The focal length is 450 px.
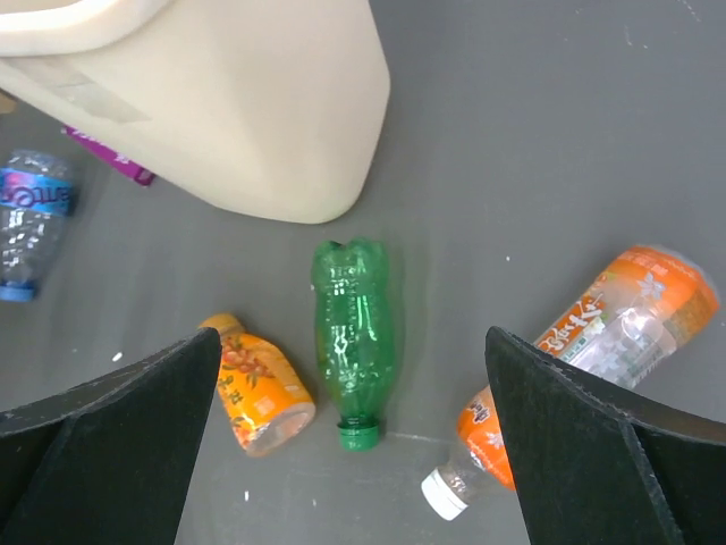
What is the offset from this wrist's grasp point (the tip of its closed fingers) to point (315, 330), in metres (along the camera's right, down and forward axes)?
(-0.033, 0.022, 0.199)

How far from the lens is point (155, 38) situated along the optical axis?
0.182 metres

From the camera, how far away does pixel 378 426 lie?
1.115 ft

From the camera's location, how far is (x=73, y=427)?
0.072m

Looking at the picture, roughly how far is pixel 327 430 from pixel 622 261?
25.4 cm

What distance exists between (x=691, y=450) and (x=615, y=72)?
1.314 ft

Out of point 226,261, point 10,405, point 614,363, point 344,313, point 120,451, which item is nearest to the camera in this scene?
point 120,451

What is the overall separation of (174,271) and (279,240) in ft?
0.395

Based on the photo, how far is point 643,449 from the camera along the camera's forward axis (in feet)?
0.224

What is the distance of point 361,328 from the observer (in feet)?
1.075

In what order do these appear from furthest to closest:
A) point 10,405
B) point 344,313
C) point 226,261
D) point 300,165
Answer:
point 10,405 > point 226,261 > point 344,313 > point 300,165

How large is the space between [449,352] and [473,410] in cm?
6.8

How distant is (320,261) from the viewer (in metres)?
0.343

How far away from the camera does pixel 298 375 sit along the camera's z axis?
0.385 m

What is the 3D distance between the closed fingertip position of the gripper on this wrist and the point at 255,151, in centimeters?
17.2

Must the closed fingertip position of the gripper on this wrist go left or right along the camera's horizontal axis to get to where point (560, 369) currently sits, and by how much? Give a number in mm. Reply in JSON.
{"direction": "right", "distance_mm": 51}

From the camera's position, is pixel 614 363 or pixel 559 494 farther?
pixel 614 363

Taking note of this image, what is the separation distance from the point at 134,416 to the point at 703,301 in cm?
30.4

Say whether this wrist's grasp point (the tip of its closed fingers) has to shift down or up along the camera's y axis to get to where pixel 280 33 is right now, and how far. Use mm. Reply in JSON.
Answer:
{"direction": "up", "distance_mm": 150}

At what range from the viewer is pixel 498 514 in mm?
315

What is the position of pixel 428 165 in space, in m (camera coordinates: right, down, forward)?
(0.058, -0.099, 0.397)

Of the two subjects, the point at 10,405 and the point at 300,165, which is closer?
the point at 300,165

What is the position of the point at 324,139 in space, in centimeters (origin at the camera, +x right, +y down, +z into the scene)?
(-2.7, -9.7, 31.3)

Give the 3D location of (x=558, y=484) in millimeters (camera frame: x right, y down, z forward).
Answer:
(43, 46, 97)

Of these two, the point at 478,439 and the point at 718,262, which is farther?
the point at 718,262

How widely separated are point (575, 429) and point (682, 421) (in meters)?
0.019

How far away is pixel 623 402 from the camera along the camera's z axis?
8.6 cm
